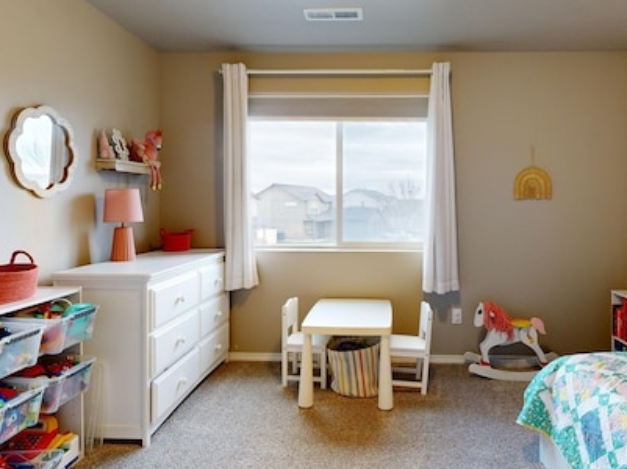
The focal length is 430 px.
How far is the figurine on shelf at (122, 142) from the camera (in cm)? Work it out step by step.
Endpoints: (116, 128), (124, 160)
Actual span ≈ 21.1 cm
Span in the image = sqrt((124 - 116)^2 + (160 - 128)^2) = 33 px
Depth = focal length * actual span / span in the image = 430 * 21.1 / 33 = 274.9 cm
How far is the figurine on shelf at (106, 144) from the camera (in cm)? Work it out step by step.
Endpoints: (103, 129), (106, 159)
Actual span ≈ 18.3 cm
Span in the image = sqrt((106 - 103)^2 + (159 - 129)^2) = 30 px
Depth = focal length * actual span / span in the image = 430 * 18.3 / 30 = 262.3 cm
